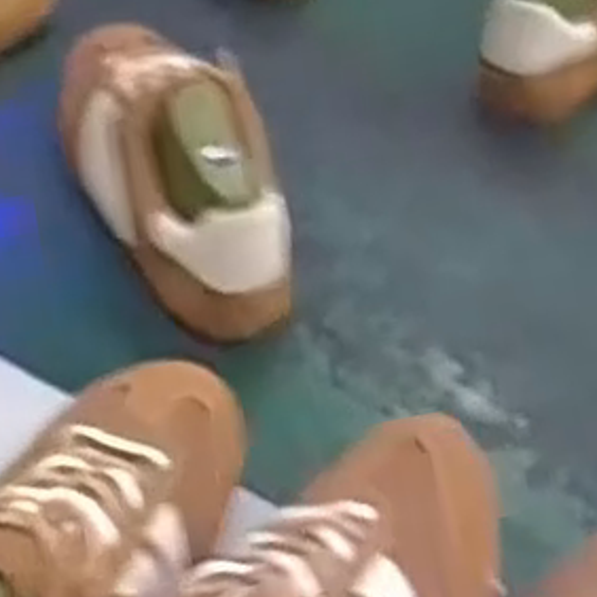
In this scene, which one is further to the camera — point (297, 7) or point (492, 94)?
point (297, 7)

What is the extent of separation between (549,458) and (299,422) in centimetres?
12.4

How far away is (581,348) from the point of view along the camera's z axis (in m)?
0.764

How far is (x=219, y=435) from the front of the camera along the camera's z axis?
1.954 feet

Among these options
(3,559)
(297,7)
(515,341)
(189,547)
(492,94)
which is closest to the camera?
(3,559)

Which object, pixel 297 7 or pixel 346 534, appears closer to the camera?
pixel 346 534

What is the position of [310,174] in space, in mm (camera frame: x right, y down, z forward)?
(7, -75, 888)

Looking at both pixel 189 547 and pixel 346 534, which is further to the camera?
pixel 189 547

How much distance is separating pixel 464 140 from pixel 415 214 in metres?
0.086

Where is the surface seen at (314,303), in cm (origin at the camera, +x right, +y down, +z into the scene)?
(0.9, 0.3, 79.3)

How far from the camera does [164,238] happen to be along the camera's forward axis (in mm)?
748

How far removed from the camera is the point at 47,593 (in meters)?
0.471

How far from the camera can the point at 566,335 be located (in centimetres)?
77.1

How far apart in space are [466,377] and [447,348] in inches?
0.90

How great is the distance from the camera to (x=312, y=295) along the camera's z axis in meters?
0.798

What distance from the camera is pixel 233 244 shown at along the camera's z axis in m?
0.727

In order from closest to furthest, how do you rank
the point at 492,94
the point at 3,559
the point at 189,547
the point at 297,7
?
the point at 3,559 → the point at 189,547 → the point at 492,94 → the point at 297,7

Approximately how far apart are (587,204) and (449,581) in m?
0.415

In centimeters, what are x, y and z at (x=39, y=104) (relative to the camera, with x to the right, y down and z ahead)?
(-16.7, -12.5, 93.6)

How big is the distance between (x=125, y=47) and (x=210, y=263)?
0.209 m

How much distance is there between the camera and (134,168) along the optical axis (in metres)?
0.789

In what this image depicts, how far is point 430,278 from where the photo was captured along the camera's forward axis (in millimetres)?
808

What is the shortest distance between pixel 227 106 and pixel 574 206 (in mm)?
223
